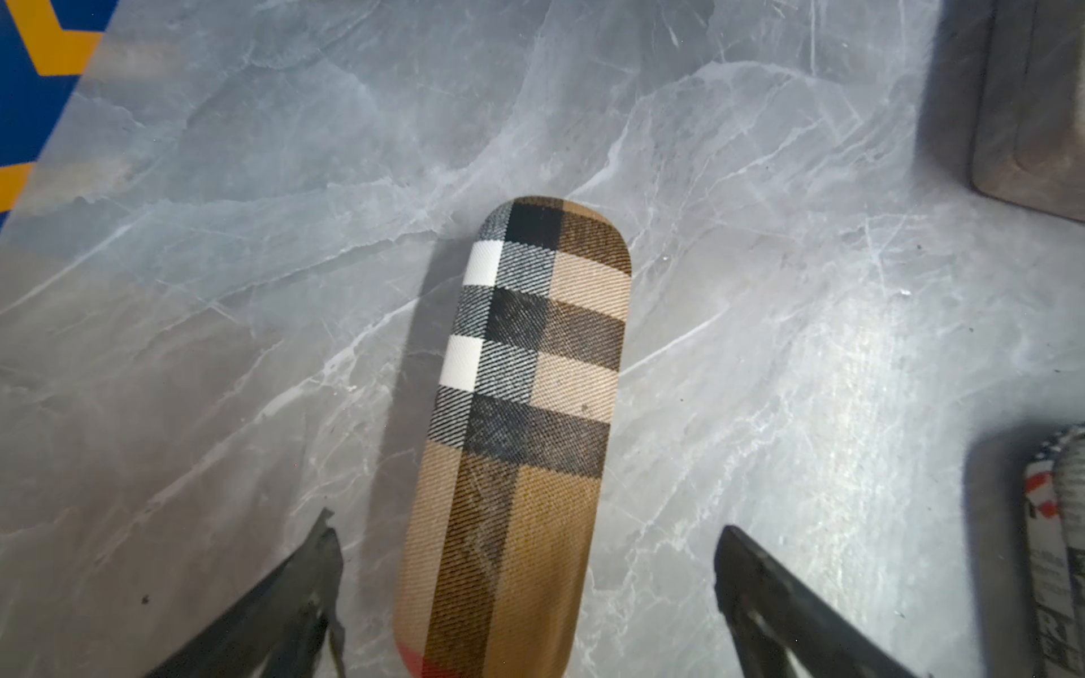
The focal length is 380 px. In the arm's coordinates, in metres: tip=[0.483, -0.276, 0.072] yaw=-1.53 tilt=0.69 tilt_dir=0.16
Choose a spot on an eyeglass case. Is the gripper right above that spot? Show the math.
Eyeglass case: at (522, 434)
Spot straight below the gripper: (538, 527)
Error right in the picture ≈ -0.005 m
Error up in the picture ≈ 0.025 m
Picture right, in the arm's axes = (cos(yaw), sin(yaw)) = (cos(-1.53), sin(-1.53)) = (0.041, -0.999)
Picture up, in the arm's axes = (-sin(yaw), cos(yaw)) = (0.999, 0.041)
Move = error right × picture right + error up × picture up = -0.005 × (0.041, -0.999) + 0.025 × (0.999, 0.041) = (0.025, 0.006) m
Goal = tip + move = (0.483, -0.276) + (0.025, 0.006) = (0.508, -0.270) m
Length of the move = √(0.025² + 0.006²) = 0.026 m
Lined up (within 0.02 m)? 0.026 ≥ 0.02, so no
